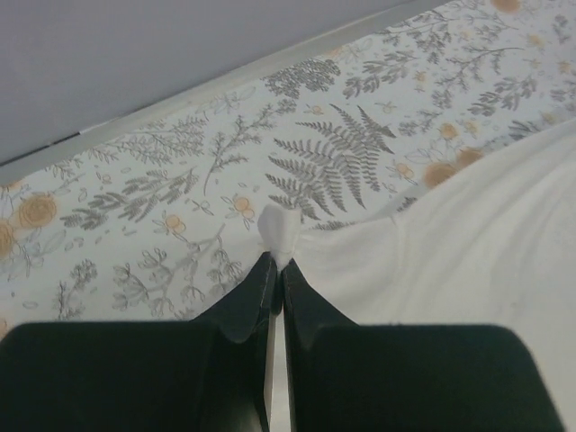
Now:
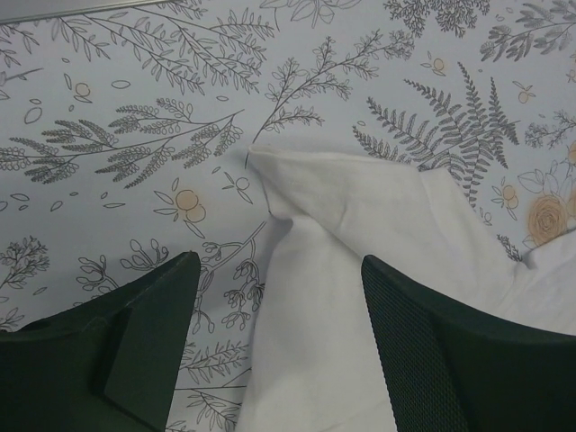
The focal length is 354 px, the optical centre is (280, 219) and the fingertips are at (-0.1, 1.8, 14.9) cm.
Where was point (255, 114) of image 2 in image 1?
[204, 166]
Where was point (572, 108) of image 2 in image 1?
[430, 106]
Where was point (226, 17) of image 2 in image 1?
[177, 123]
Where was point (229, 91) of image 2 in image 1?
[186, 158]
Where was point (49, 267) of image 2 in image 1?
[97, 275]
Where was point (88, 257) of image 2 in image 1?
[118, 265]
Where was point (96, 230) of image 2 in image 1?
[122, 249]
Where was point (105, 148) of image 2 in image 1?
[121, 203]
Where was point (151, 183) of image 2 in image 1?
[150, 216]
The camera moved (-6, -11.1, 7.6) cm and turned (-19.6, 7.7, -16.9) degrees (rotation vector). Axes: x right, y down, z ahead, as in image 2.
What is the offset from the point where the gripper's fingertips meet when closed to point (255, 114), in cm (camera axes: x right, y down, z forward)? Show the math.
In image 1: (204, 166)
Lens distortion: small
With the camera's turn undone = (204, 166) rotated by (19.6, -7.7, 16.9) degrees = (181, -6)
Disparity in y = -6 - 114 = -120 px
Pixels from centre = -6 - 219 = -225 px
Depth = (focal length · move down - pixels from centre · move ahead) / disparity = (354 · (-11.1) - (-225) · 7.6) / (-120) = (-3929.4 - (-1710)) / (-120) = -2219.4 / (-120) = 18.5 cm
Right of the camera = (x - centre x) · depth / focal length = (255 - 280) · 18.5 / 354 = -1.3 cm
Down from the camera = (y - centre y) · depth / focal length = (114 - 219) · 18.5 / 354 = -5.5 cm
Offset = (right, down, depth) - fingertips = (-1.3, -5.5, 18.5) - (-0.1, 1.8, 14.9) = (-1.2, -7.3, 3.6) cm
Between the fingers? no
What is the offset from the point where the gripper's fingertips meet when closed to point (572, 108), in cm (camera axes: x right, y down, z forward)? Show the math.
In image 1: (430, 106)
Lens distortion: small
With the camera's turn undone = (430, 106) rotated by (19.6, -7.7, 16.9) degrees = (443, 15)
Disparity in x = 443 - 572 = -129 px
Pixels from centre = 443 - 280 = 163 px
Depth = (focal length · move right - pixels from centre · move ahead) / disparity = (354 · (-6) - 163 · 7.6) / (-129) = (-2124 - 1238.8) / (-129) = -3362.8 / (-129) = 26.1 cm
Right of the camera ≈ 21.9 cm
Down from the camera ≈ -8.3 cm
Offset = (right, down, depth) - fingertips = (21.9, -8.3, 26.1) - (-0.1, 1.8, 14.9) = (22.0, -10.1, 11.2) cm
Between the fingers? no
